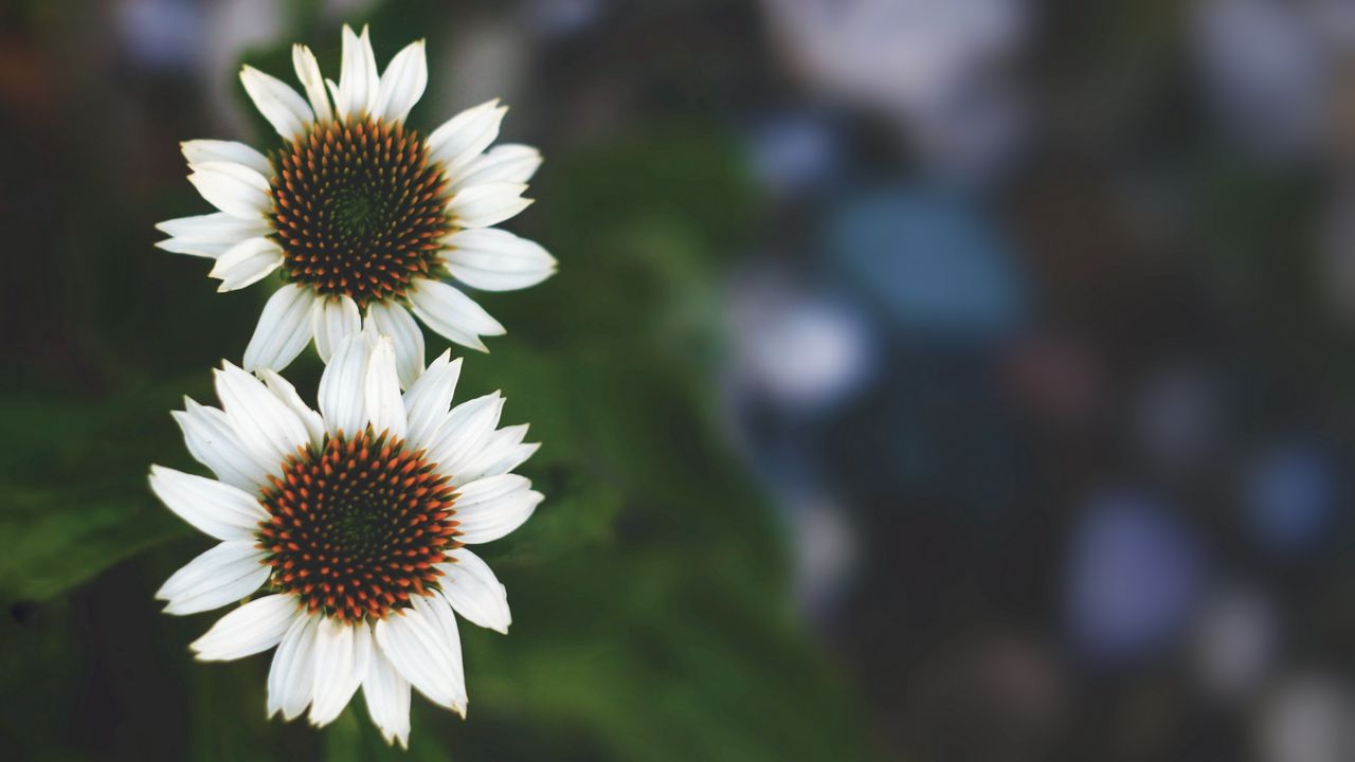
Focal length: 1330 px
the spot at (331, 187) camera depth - 26 cm.
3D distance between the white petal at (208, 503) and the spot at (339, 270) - 5 cm.
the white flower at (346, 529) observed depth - 27 cm.
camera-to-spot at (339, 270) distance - 26 cm.
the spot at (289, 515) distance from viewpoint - 25 cm.
